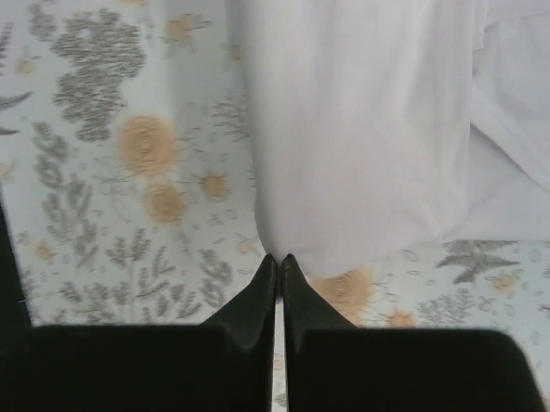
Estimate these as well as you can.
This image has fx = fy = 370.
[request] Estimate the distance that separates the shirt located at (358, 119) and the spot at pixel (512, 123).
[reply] approx. 10.3 cm
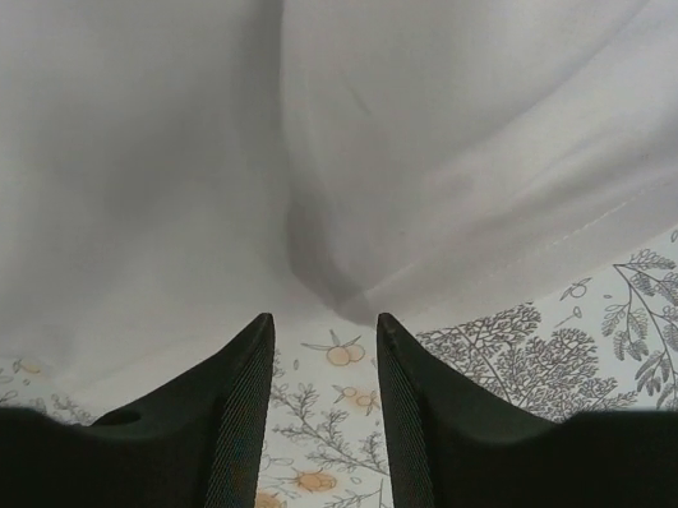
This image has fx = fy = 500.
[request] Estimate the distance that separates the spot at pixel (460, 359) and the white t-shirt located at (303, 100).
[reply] approx. 12.2 cm
